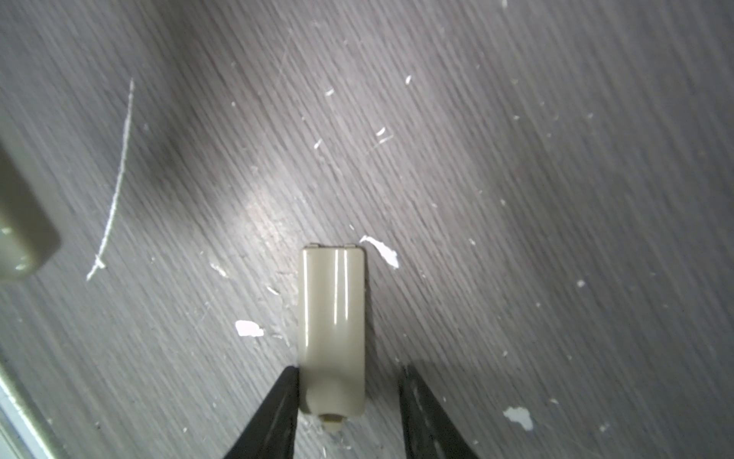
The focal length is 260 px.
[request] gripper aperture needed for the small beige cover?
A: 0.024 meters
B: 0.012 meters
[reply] A: 0.024 meters
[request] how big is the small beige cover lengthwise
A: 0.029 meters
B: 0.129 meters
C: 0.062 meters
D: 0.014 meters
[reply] C: 0.062 meters
